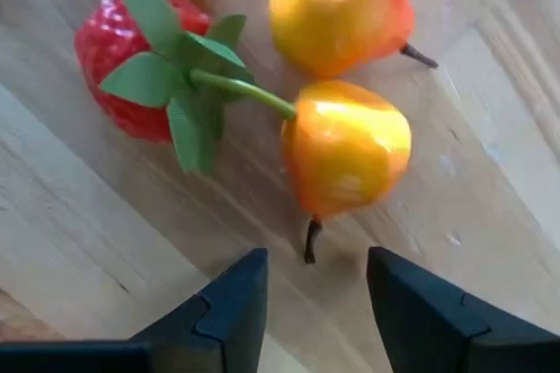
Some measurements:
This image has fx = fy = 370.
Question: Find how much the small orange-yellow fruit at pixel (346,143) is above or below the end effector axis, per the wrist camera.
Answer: up: 3.9 centimetres

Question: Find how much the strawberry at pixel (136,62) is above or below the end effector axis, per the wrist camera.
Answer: up: 5.6 centimetres

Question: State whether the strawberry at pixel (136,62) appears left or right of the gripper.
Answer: left

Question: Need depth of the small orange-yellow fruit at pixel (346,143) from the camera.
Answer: around 7.9 centimetres

